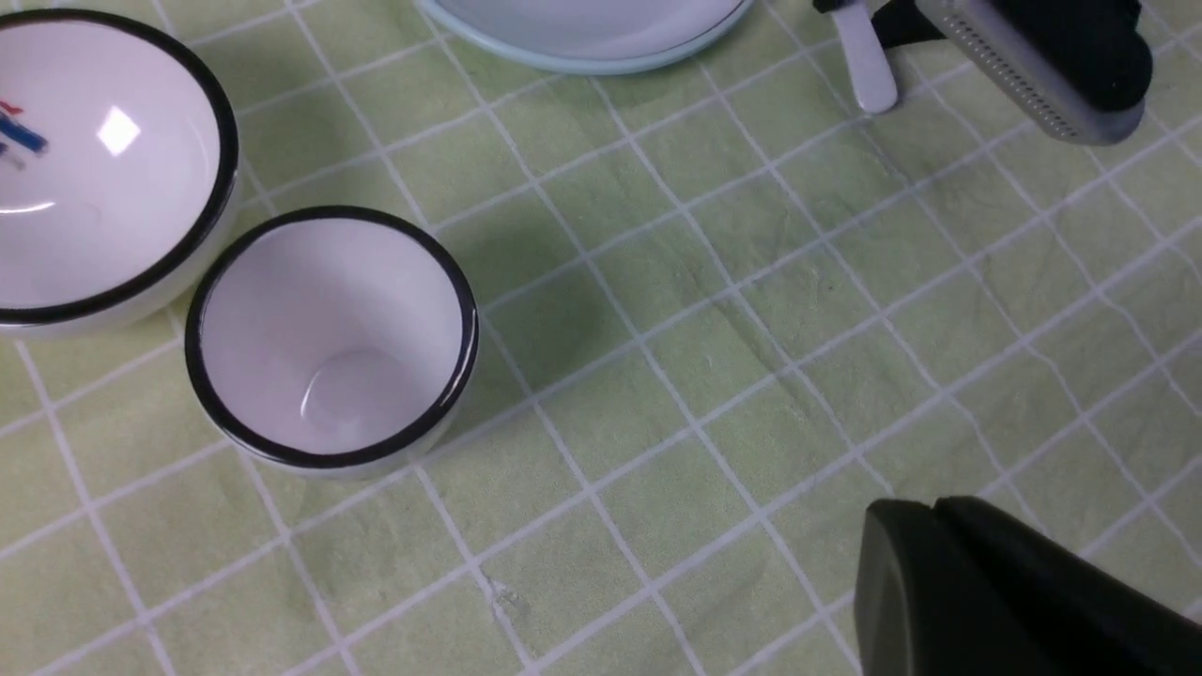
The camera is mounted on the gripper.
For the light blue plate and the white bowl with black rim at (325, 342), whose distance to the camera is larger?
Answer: That would be the light blue plate.
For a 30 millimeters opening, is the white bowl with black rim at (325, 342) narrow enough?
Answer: No.
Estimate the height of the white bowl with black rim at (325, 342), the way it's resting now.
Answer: It's 76 millimeters tall.
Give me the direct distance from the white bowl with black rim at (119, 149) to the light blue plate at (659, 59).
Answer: My estimate is 210 millimeters.
